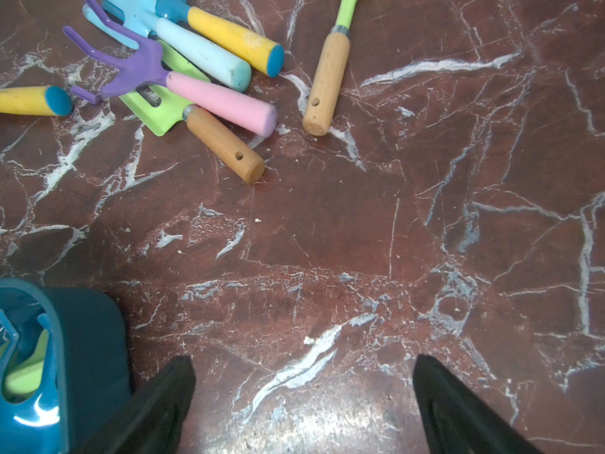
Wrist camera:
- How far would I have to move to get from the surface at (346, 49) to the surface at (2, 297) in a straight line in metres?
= 0.325
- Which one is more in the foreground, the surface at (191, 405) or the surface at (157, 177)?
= surface at (191, 405)
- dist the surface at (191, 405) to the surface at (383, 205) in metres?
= 0.218
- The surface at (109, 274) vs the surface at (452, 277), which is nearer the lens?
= surface at (452, 277)
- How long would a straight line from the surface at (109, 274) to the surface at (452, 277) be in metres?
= 0.294
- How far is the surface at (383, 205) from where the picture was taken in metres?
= 0.211
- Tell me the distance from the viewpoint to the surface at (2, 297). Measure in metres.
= 0.189
